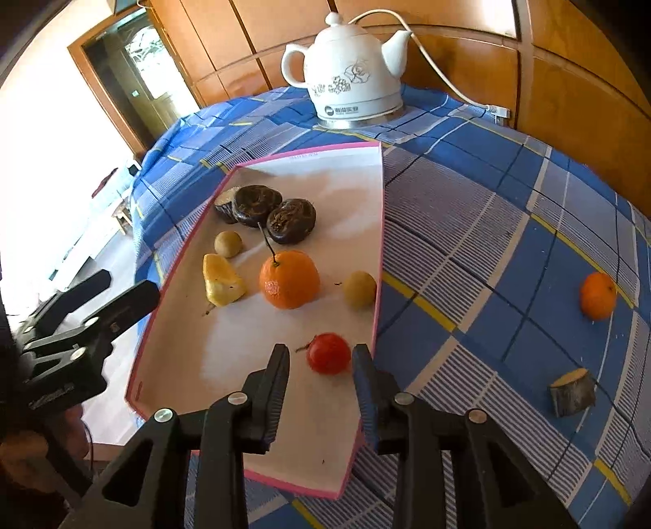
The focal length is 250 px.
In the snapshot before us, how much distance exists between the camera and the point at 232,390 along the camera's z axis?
0.162 meters

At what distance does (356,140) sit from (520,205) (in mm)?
222

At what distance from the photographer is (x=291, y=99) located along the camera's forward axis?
0.513 m

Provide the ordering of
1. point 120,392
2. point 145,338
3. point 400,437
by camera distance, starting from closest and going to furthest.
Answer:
point 400,437 < point 145,338 < point 120,392

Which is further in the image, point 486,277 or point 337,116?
point 337,116

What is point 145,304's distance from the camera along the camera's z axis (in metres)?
0.117

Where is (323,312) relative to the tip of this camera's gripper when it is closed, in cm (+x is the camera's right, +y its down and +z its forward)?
(0.1, -1.6, 4.7)

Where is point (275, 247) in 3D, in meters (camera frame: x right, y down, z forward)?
(-0.041, -0.034, 0.223)

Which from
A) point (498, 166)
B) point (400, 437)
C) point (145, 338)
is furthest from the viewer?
point (498, 166)

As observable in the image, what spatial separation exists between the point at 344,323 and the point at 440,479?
0.418 feet

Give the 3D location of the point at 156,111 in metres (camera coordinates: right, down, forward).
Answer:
(-2.622, -2.748, 2.614)

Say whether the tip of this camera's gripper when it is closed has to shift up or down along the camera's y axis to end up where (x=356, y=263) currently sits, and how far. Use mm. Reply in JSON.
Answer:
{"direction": "up", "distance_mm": 53}

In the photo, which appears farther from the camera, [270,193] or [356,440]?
[270,193]

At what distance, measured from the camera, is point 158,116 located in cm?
269.1

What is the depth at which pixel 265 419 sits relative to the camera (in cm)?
7.1

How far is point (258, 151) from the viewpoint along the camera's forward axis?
35.4cm

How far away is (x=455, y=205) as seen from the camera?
7.95 inches

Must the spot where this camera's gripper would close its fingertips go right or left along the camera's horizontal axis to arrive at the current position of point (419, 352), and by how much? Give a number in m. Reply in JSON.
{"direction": "right", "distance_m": 0.062}

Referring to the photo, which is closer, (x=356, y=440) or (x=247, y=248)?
(x=356, y=440)

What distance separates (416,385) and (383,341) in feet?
0.121

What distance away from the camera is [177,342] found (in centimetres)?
19.8

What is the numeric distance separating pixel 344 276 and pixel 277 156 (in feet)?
0.601

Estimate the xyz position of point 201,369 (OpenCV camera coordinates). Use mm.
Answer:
(-96, 69, 177)

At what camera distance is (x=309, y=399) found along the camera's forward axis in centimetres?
14.6

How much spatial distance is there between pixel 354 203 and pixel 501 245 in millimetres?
140

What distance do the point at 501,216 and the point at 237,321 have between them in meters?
0.255

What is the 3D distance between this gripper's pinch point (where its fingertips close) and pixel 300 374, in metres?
0.039
